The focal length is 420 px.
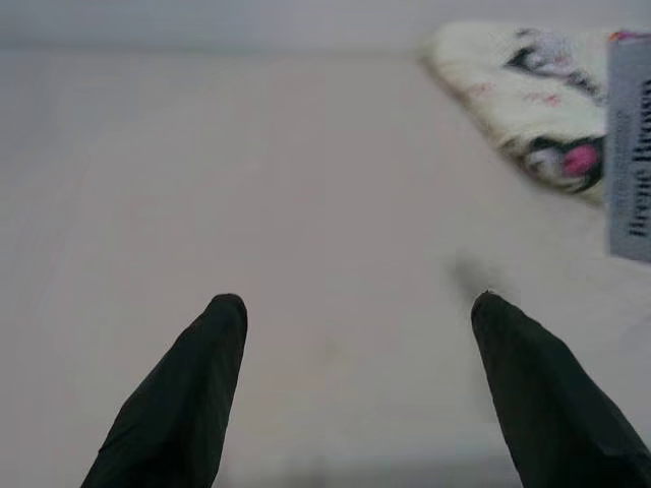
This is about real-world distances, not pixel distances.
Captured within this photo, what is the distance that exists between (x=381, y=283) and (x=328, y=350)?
0.343ft

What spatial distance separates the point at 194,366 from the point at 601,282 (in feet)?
1.790

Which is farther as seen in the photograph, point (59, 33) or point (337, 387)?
point (59, 33)

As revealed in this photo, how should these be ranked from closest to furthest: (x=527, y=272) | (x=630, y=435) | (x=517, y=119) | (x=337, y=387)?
(x=630, y=435), (x=337, y=387), (x=527, y=272), (x=517, y=119)

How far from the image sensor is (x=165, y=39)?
87.1 cm

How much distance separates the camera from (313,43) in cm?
89.0

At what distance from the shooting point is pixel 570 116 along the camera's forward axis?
0.645 metres

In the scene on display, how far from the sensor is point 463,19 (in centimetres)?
88.3

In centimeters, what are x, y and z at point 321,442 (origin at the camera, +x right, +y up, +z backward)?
(-0.5, -17.1, -35.5)

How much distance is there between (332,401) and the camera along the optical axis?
377mm

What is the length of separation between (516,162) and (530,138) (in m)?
0.046

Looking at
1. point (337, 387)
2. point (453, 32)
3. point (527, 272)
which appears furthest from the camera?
point (453, 32)

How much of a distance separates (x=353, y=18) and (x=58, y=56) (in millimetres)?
611

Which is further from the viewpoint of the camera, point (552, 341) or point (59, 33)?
point (59, 33)

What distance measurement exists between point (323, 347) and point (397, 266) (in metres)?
0.136

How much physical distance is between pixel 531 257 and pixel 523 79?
0.411 metres

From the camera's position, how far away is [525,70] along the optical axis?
78.1 centimetres

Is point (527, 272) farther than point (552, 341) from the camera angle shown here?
Yes

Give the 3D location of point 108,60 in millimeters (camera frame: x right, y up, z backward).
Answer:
(-448, 376, -836)

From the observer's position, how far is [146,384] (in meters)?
0.069

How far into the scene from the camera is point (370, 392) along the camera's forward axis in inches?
15.13

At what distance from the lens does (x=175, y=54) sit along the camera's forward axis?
86.4 centimetres

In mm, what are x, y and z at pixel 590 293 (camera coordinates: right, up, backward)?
(306, -57, -476)
